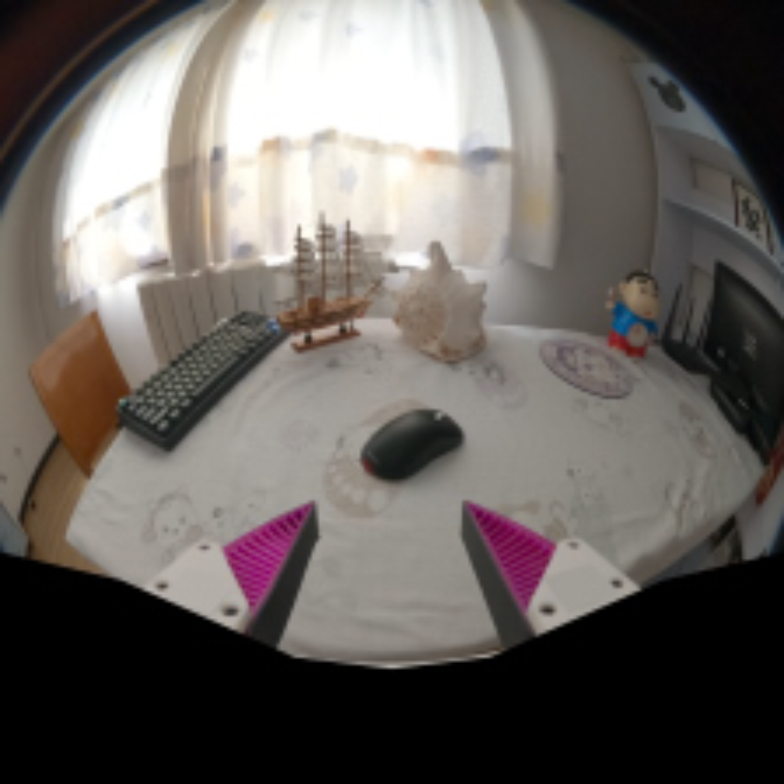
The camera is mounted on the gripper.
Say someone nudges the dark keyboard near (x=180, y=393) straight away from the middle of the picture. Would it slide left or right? left
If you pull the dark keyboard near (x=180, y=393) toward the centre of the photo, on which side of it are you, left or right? right
